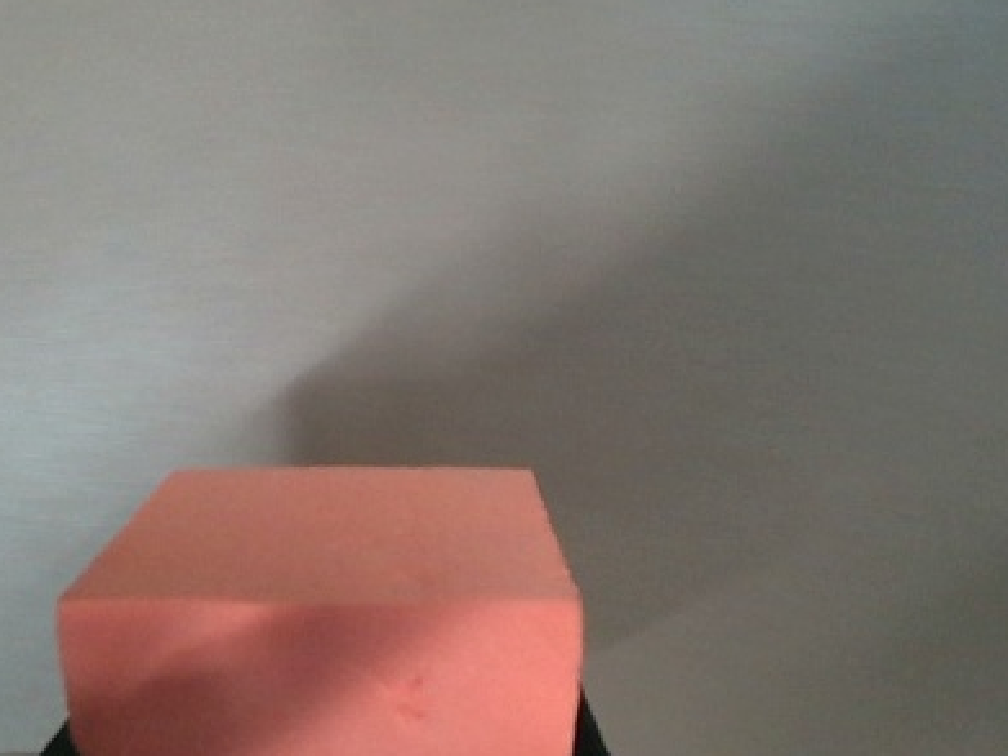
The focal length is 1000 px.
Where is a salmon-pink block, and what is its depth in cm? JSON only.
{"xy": [326, 659], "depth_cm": 12.0}
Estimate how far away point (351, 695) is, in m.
0.121
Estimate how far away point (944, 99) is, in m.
0.190
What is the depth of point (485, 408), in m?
0.204
